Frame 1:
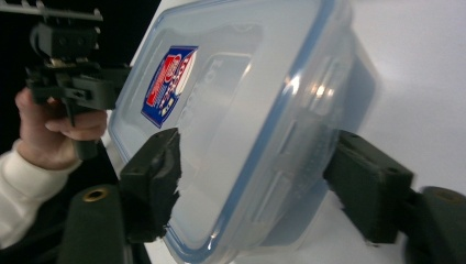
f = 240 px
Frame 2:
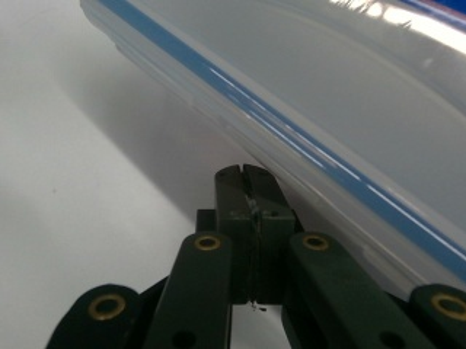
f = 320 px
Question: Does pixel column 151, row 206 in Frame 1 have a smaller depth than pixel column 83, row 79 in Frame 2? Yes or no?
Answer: Yes.

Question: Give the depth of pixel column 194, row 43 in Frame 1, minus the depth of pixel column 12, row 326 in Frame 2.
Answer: 1.5 in.

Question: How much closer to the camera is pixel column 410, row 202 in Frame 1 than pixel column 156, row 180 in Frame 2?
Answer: 2.6 in.

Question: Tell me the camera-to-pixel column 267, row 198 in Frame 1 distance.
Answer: About 3.5 in.

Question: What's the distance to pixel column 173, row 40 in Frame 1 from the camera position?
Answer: About 6.8 in.

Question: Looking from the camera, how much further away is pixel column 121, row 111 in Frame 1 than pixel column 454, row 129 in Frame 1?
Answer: About 4.1 in.

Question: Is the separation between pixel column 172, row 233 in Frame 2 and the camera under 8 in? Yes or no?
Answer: Yes.

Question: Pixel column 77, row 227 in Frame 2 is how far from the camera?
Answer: About 4.8 in.

